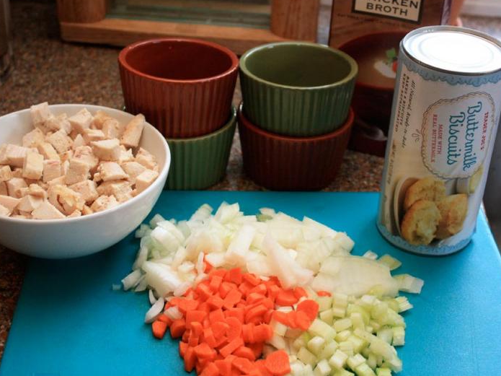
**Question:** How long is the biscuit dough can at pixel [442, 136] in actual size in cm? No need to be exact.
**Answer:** 17

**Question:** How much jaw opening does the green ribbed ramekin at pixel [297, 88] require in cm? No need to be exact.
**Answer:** 9

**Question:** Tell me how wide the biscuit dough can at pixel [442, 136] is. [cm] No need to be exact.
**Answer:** 7

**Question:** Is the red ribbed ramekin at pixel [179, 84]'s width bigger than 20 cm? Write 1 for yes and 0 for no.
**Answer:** 0

